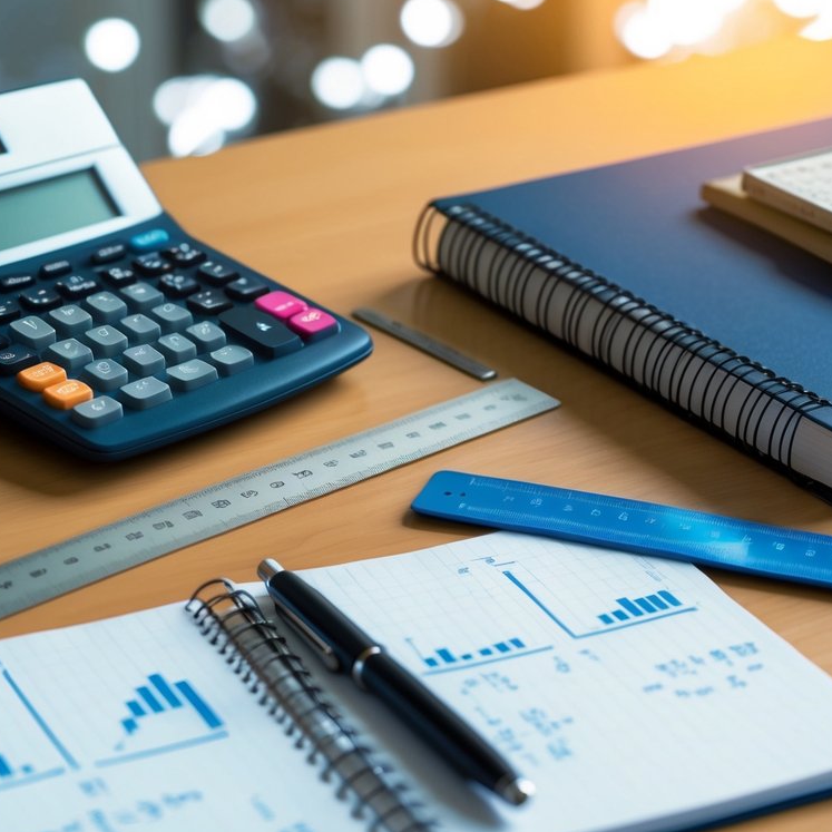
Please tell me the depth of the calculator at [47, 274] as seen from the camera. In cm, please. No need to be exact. 75 centimeters
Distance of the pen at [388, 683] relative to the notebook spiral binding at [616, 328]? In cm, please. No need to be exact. 20 centimeters
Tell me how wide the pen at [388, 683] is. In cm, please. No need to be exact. 1 centimeter
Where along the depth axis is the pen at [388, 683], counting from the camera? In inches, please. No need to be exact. 23 inches
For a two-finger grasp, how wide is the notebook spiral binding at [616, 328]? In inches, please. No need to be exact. 1 inch
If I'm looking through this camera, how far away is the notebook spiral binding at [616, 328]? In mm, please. 737 millimeters
